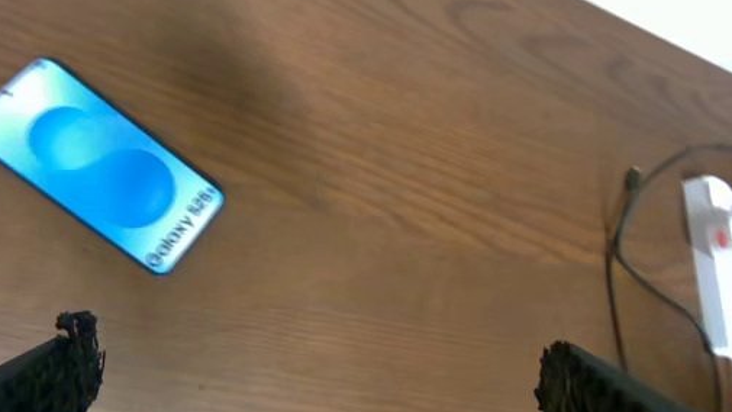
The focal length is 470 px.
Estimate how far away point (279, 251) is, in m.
0.355
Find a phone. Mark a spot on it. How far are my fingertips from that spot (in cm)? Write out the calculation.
Where the fingertips would meet: at (313, 365), depth ≈ 9.5 cm
Phone: at (48, 126), depth ≈ 31.0 cm
Forward = object depth - fingertip depth = 31.0 - 9.5 = 21.5 cm
Right of the fingertips ≈ -17.8 cm
Down from the fingertips ≈ -8.2 cm
Distance = √(forward² + right² + down²) = √(21.5² + (-17.8)² + (-8.2)²) = 29.1 cm
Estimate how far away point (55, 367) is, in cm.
8.6
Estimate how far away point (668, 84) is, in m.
0.621
